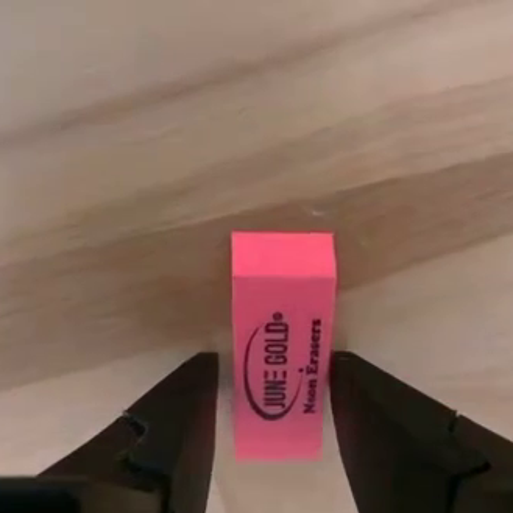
What's the fingertip-to-target distance if the target is the pink eraser at x=281, y=346, in millimeters?
11 millimeters
